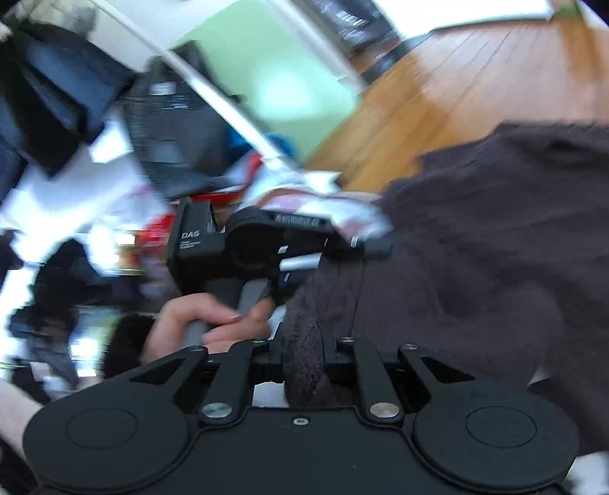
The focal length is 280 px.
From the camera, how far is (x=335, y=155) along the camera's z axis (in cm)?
78.6

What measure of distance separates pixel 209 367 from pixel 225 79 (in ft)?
2.899

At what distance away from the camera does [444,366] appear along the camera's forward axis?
78 mm

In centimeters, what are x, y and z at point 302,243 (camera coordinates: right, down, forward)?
(0.3, -1.6, 22.4)

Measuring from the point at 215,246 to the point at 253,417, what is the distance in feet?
0.579

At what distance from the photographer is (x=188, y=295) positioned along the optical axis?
225 mm

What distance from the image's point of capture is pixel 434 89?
2.146ft

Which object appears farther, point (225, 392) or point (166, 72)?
point (166, 72)

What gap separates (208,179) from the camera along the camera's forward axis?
2.265 ft

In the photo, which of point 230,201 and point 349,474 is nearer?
point 349,474

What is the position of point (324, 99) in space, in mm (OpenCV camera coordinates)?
(87, -559, 847)

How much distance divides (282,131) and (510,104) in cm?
65.6

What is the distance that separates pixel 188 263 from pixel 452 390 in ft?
0.677

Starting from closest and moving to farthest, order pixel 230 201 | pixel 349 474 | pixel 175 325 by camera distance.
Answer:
1. pixel 349 474
2. pixel 175 325
3. pixel 230 201

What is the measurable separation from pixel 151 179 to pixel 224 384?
0.720 meters

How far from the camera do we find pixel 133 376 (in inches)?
2.71

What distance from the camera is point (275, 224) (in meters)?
0.206

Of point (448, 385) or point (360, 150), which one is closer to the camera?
point (448, 385)

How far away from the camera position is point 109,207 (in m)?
0.721

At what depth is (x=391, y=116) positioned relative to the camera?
0.713 m

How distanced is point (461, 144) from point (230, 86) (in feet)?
2.195

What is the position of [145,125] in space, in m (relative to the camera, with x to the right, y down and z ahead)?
(-0.415, -0.376, 0.623)

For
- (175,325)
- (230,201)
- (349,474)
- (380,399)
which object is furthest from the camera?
(230,201)
